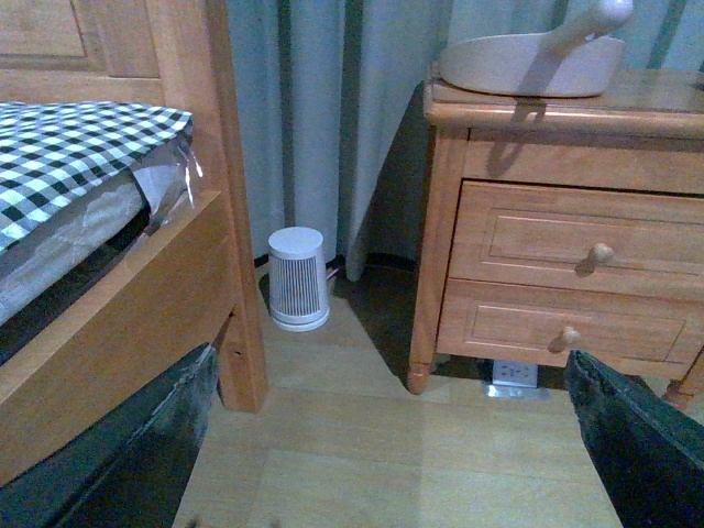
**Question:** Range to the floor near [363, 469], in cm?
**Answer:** Estimated at 66.3 cm.

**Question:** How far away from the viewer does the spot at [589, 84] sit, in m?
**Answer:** About 0.511 m from the camera.

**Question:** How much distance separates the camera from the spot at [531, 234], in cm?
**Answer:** Somewhere near 56.8 cm.

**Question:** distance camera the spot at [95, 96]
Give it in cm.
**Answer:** That's 47.8 cm.

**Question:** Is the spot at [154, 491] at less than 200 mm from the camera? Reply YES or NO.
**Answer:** YES.

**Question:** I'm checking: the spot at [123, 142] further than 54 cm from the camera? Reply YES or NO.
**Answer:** NO.

